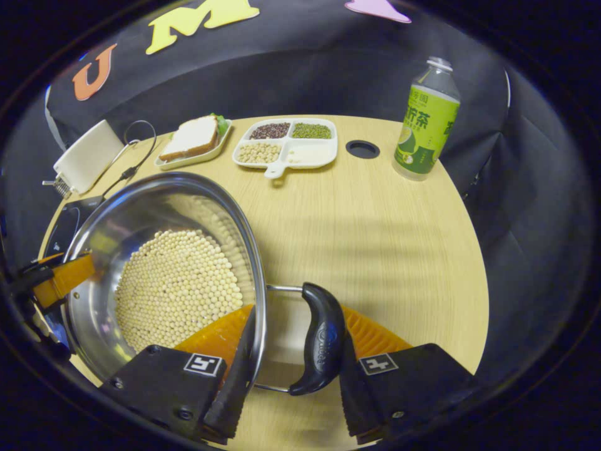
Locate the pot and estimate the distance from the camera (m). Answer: [137, 212], 0.19 meters
